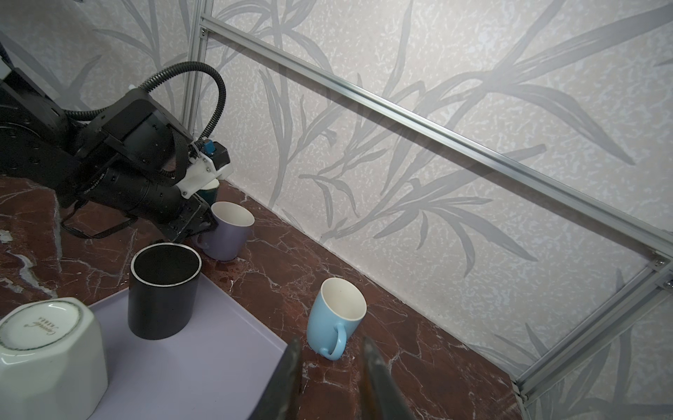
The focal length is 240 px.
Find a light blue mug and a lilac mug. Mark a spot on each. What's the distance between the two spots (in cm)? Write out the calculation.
Light blue mug: at (340, 305), depth ~ 43.5 cm
Lilac mug: at (221, 242), depth ~ 46.6 cm
Gap across the image ~ 25.5 cm
Depth gap = 46.6 - 43.5 = 3.1 cm
Straight-line distance = sqrt(gap across the image**2 + depth gap**2) = sqrt(25.5**2 + 3.1**2) = 25.7 cm
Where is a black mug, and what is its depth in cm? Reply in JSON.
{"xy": [167, 263], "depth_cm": 34.6}
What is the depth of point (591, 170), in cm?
46.0
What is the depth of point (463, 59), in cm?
49.8
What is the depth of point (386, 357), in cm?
46.1
